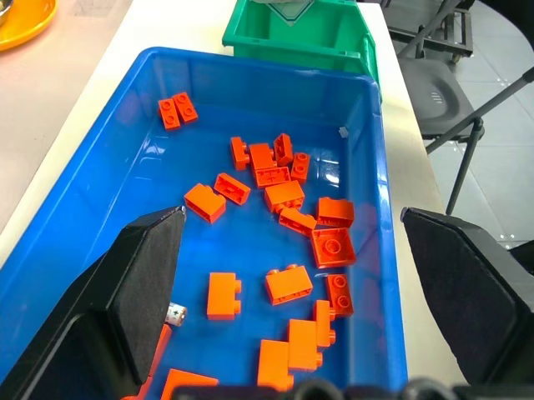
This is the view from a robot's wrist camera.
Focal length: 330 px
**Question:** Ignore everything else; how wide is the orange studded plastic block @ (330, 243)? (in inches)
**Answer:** 1.2 inches

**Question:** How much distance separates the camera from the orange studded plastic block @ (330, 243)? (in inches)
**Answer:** 10.0 inches

